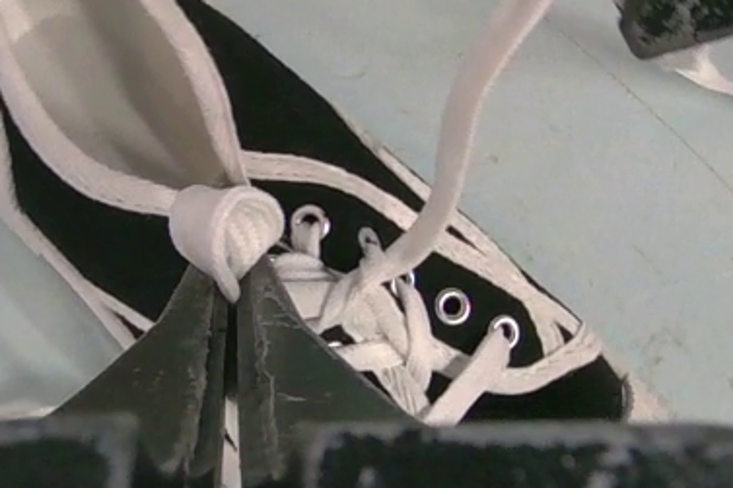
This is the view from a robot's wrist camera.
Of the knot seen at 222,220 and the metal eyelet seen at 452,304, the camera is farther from the metal eyelet.
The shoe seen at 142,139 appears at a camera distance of twenty-two centimetres.
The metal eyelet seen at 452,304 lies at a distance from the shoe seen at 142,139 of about nine centimetres.
